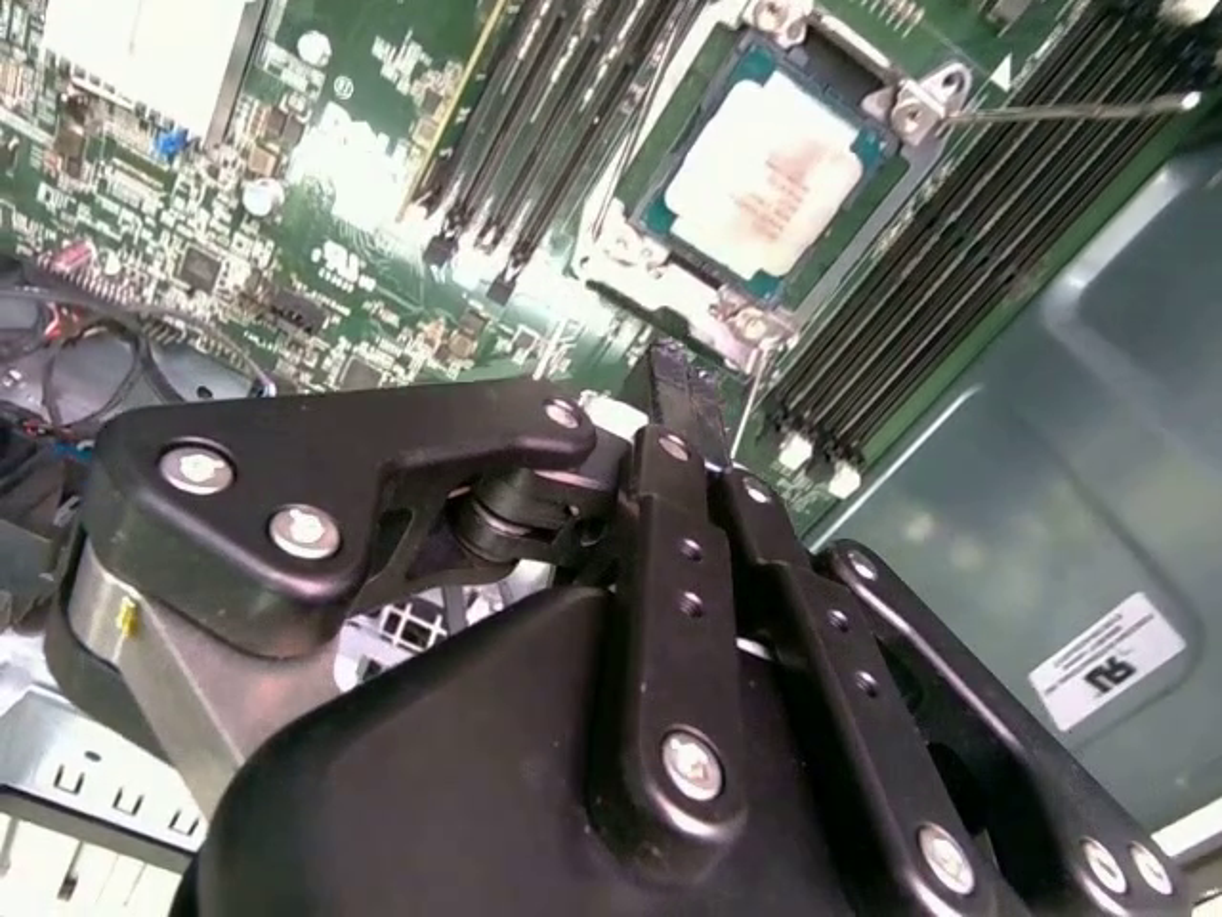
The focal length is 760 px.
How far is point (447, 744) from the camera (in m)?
0.061
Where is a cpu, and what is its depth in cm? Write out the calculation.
Location: (774, 169)
Edge pixels: (702, 134), (826, 226)
Span in the image = √((826 − 702)² + (226 − 134)²) = 154 px
True span ≈ 4.3 cm
Distance from the camera = focal length × true span / span in the image = 760 × 4.3 / 154 = 21.2 cm
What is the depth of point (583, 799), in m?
0.063
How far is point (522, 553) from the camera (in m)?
0.112
